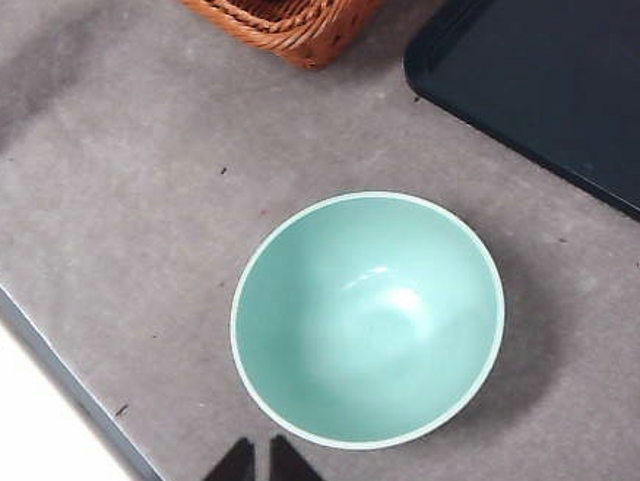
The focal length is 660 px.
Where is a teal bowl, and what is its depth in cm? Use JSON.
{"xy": [368, 309], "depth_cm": 34.7}
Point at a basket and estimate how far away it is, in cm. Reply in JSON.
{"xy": [307, 28], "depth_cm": 35.0}
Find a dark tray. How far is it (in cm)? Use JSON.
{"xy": [573, 54], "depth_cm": 35.7}
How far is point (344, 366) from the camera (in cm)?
34.0
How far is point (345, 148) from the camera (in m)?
0.387
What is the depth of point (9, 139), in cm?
48.4
